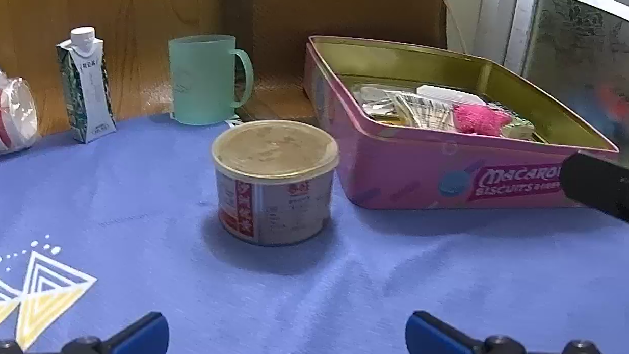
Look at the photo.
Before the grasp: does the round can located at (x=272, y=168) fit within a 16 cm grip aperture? Yes.
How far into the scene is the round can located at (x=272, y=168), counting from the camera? The camera is 22.5 cm from the round can located at (x=272, y=168).
